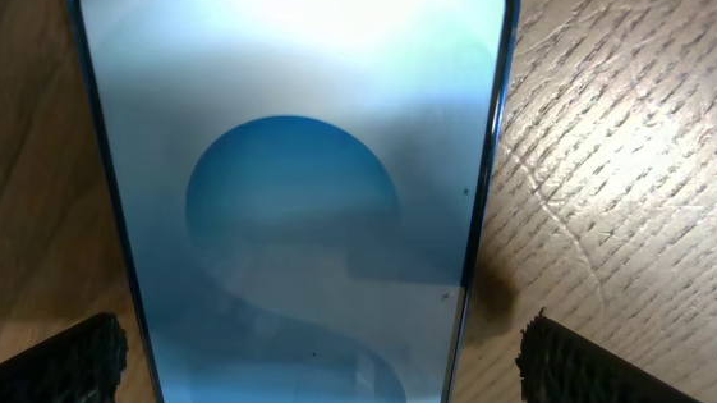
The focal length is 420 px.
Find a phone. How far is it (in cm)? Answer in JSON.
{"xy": [295, 79], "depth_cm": 7.4}
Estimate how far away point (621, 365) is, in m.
0.069
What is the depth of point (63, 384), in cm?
7.5
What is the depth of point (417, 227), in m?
0.084
